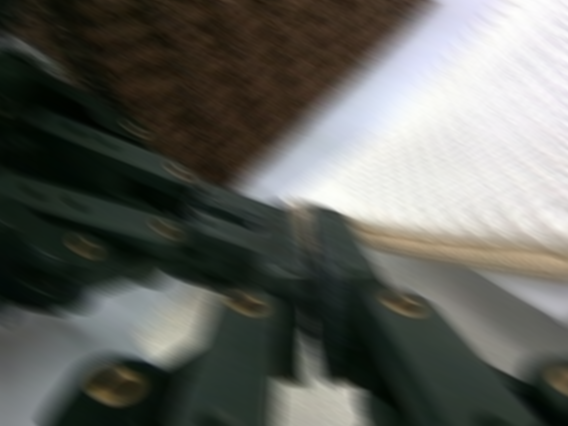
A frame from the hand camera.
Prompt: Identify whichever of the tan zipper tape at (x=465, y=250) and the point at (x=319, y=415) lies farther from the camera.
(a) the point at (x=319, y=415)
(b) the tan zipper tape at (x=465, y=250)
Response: (a) the point at (x=319, y=415)

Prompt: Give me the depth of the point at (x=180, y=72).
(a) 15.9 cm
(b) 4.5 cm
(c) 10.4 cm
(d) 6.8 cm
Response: (a) 15.9 cm

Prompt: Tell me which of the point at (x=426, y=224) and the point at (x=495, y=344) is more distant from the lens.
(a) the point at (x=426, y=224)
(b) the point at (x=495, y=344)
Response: (b) the point at (x=495, y=344)

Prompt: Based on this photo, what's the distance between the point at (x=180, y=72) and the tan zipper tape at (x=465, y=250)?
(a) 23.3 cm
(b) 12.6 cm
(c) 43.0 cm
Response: (b) 12.6 cm

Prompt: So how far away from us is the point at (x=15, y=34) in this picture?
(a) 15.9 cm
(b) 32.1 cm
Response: (a) 15.9 cm

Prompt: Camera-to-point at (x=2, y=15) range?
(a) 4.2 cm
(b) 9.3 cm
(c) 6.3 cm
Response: (b) 9.3 cm

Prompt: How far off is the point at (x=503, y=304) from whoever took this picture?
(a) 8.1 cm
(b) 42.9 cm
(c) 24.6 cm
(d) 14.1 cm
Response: (d) 14.1 cm

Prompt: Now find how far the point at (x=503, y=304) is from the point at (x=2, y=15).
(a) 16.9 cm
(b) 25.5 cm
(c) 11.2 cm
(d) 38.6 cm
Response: (a) 16.9 cm

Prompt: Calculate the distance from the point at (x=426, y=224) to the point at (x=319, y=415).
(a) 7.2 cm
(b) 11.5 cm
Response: (a) 7.2 cm

